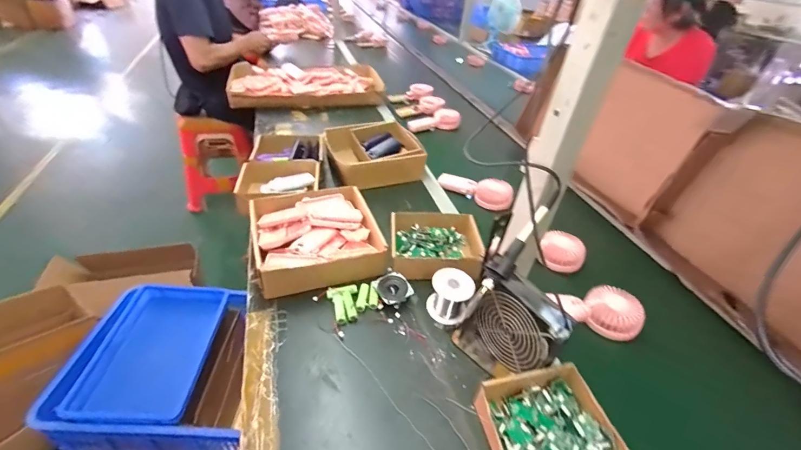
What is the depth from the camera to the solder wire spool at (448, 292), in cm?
59.3
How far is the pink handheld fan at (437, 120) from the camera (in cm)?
122.3
